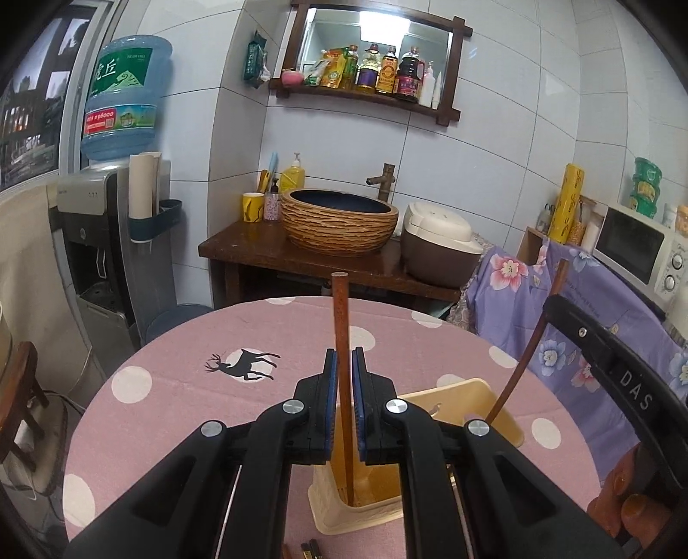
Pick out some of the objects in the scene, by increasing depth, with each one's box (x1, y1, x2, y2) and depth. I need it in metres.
paper towel roll: [129, 154, 157, 219]; 0.450 m
rice cooker: [401, 202, 482, 289]; 0.626 m
woven vessel sink: [282, 189, 398, 256]; 0.678 m
yellow cup: [242, 192, 264, 223]; 0.905 m
yellow soap bottle: [279, 152, 305, 194]; 0.959 m

